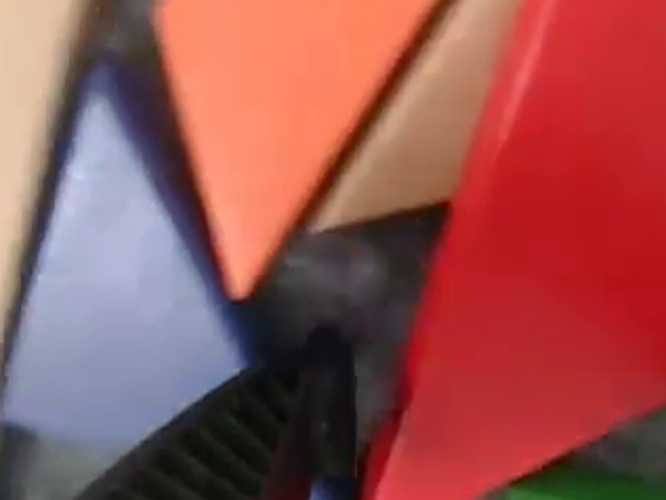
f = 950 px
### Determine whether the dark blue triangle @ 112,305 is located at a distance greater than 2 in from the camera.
Yes

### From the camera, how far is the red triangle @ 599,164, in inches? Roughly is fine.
Around 4 in.

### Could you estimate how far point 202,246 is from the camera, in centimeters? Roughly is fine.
Roughly 12 cm from the viewpoint.

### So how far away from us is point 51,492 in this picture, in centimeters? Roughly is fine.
Maybe 14 cm.

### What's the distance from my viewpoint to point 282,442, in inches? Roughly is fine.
Its depth is about 4 in.

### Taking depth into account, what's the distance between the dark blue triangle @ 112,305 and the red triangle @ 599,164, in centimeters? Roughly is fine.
About 6 cm apart.

